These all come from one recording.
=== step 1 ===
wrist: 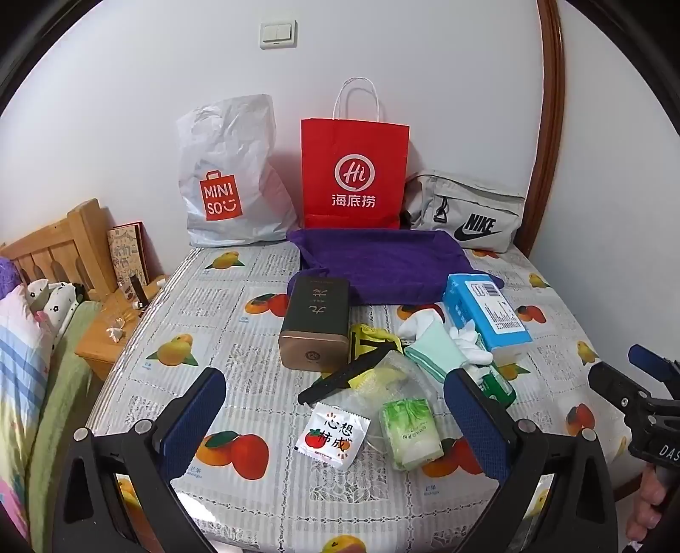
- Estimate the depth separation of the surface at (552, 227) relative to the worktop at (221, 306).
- ~19.0 centimeters
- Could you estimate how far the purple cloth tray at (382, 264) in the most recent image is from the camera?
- ~51.6 centimeters
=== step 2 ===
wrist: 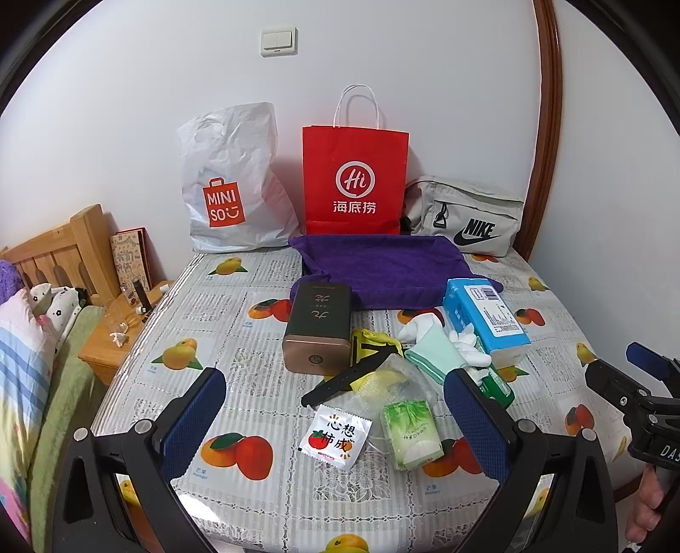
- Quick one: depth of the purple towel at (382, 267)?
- ~53.3 centimeters
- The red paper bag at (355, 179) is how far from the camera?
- ~52.9 centimeters
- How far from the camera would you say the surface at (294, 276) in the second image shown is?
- ~50.0 centimeters
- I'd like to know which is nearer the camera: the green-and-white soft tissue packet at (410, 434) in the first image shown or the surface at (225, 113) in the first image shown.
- The green-and-white soft tissue packet at (410, 434) in the first image shown
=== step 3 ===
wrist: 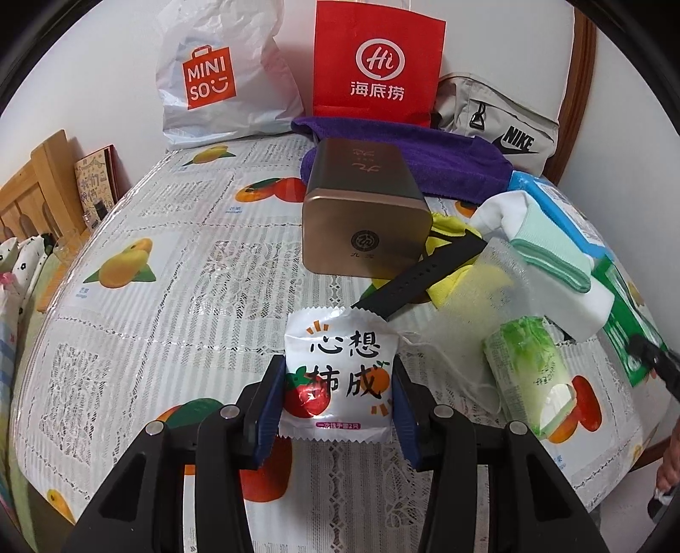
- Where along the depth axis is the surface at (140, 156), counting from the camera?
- ~47.5 centimeters
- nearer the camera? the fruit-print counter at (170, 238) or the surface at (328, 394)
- The surface at (328, 394)
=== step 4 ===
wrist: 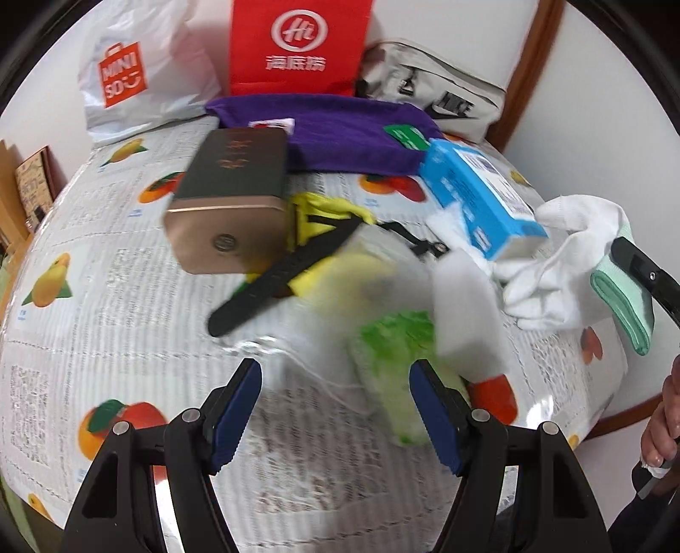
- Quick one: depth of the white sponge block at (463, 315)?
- ~14.0 centimeters
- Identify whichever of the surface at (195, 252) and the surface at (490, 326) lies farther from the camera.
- The surface at (195, 252)
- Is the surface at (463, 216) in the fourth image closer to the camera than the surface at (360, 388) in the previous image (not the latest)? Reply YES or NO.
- NO
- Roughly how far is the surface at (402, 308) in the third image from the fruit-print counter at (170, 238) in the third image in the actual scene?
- ~20.8 centimeters
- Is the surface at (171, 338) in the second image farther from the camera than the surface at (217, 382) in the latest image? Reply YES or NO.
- YES
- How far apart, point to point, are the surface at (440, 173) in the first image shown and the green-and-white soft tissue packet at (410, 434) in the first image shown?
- ~54.8 centimeters
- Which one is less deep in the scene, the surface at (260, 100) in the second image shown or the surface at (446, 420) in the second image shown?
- The surface at (446, 420) in the second image shown
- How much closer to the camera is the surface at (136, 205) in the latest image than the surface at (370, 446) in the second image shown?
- 5.3 centimeters
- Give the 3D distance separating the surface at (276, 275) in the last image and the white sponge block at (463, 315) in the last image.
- ~11.9 centimeters
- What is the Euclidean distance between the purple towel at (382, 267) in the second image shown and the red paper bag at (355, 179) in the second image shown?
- ~20.3 centimeters
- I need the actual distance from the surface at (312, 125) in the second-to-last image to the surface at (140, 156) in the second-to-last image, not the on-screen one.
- ~53.1 centimeters
